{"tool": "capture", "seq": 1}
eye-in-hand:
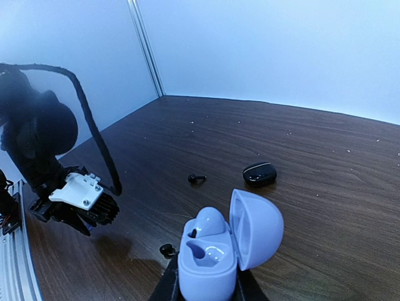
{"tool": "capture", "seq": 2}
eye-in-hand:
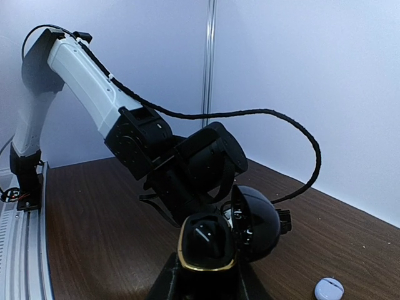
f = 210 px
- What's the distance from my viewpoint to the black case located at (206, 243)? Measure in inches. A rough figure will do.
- 3 in
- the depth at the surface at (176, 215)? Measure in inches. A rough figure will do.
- 10 in
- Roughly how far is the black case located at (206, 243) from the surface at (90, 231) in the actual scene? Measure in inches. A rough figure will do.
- 16 in
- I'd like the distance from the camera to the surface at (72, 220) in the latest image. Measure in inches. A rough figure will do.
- 15 in
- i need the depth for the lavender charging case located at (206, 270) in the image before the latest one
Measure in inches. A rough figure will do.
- 2 in
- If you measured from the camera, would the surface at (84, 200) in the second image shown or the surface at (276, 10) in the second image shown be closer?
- the surface at (84, 200) in the second image shown
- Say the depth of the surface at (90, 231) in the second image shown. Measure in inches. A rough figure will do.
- 15 in
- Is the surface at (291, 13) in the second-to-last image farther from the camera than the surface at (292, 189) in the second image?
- no
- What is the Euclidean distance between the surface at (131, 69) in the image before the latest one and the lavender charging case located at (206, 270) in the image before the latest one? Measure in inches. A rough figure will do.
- 37 in
